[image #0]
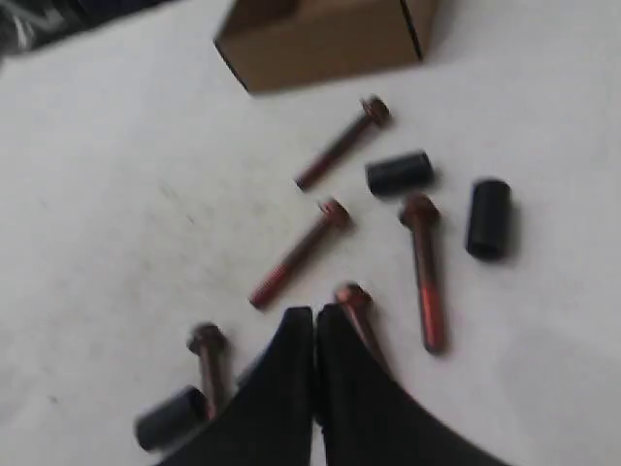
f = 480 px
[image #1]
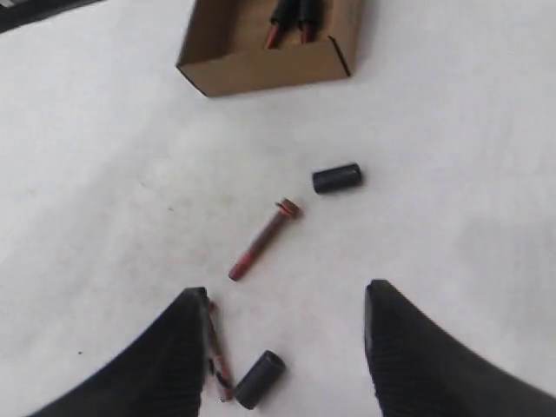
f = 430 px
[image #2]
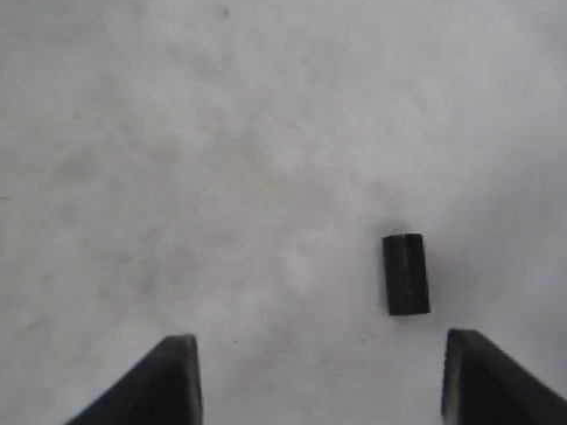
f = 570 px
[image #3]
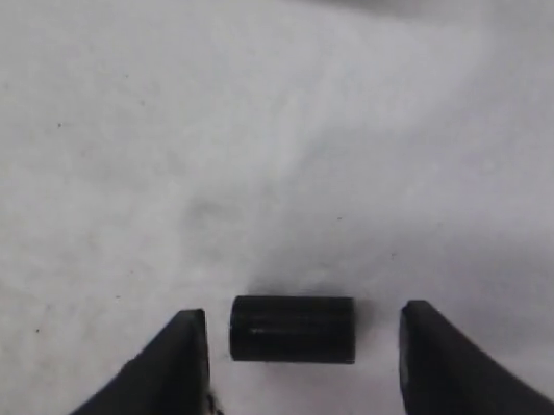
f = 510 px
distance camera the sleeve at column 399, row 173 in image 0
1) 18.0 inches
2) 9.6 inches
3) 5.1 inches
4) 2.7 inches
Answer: 2
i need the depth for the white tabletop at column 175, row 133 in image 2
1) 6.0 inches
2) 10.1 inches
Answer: 2
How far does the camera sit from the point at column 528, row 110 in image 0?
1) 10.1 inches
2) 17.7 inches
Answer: 1
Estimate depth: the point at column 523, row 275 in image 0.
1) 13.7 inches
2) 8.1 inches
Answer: 2
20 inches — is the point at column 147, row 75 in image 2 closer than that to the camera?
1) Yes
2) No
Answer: 1
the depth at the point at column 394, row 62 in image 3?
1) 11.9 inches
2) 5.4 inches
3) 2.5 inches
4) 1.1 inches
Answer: 2
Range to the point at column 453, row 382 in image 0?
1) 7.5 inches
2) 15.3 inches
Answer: 1
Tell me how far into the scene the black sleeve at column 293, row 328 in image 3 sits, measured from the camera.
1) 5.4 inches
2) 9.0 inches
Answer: 1
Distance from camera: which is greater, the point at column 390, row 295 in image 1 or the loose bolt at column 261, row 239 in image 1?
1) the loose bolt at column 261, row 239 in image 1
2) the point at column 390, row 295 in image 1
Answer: 1
